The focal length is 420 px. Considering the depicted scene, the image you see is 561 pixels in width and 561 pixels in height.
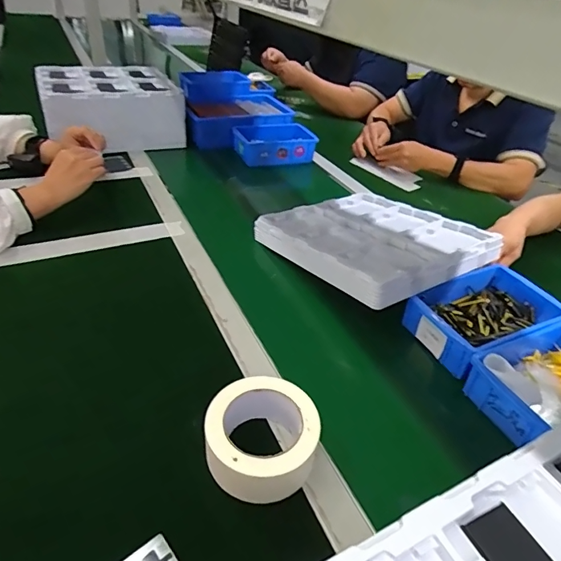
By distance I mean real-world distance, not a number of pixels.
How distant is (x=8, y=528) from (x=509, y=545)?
0.474 meters

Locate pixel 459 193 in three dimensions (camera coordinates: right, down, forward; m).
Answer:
(0.434, -0.211, 1.032)

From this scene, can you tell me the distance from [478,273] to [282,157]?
0.587 metres

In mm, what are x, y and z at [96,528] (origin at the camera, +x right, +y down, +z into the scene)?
(-204, 276, 472)

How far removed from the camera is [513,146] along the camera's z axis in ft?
3.492

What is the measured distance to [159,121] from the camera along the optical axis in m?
1.096

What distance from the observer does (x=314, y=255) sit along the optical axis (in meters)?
0.631

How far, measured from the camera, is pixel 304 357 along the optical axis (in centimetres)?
69.0

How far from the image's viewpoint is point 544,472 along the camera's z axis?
299 millimetres

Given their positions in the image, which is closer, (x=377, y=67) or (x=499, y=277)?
(x=499, y=277)

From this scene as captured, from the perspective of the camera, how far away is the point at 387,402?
603 millimetres

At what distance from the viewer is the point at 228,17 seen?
1.517 m

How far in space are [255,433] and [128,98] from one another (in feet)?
3.019

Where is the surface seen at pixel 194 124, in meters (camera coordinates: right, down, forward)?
(-0.220, -0.400, 1.089)

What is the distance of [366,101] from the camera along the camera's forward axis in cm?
142.0

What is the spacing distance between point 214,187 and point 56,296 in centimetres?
61.5

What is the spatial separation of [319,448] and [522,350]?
307 millimetres

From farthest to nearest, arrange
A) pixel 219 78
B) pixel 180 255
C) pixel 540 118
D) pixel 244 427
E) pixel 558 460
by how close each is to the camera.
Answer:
1. pixel 219 78
2. pixel 540 118
3. pixel 180 255
4. pixel 244 427
5. pixel 558 460

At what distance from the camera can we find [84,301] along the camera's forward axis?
2.055 ft

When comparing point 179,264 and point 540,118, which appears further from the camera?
point 540,118

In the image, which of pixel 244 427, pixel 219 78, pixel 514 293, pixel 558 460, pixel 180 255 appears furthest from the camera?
pixel 219 78

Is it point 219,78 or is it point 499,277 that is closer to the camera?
point 499,277

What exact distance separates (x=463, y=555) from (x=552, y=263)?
2.136 feet
